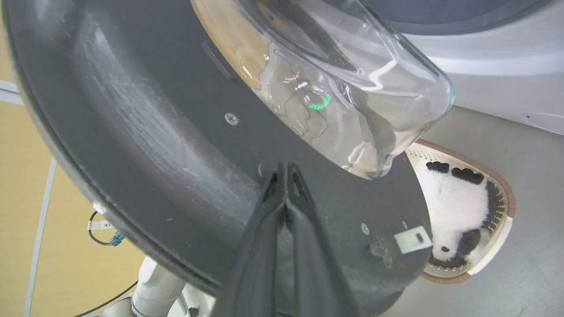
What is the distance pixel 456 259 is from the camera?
39.9 cm

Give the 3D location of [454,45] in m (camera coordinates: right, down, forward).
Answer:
(0.265, -0.169, 0.320)

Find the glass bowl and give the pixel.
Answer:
(352, 101)

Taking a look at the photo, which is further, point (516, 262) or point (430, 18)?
point (516, 262)

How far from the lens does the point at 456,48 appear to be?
0.323 meters

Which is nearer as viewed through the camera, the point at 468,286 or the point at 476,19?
the point at 476,19

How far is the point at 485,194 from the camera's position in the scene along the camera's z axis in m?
0.375

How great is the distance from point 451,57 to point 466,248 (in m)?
0.341

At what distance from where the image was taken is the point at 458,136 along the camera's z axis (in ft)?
1.660

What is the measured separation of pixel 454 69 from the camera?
0.362 meters

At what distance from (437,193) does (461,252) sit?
0.379 feet

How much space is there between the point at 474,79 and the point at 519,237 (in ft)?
1.097

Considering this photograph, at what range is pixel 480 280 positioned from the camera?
438mm

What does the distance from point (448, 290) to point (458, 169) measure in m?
0.288

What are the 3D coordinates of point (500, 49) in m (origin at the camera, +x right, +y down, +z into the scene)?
(0.299, -0.145, 0.279)

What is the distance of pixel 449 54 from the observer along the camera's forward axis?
13.57 inches

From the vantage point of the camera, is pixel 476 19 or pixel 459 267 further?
pixel 459 267

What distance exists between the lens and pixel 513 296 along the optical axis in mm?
397
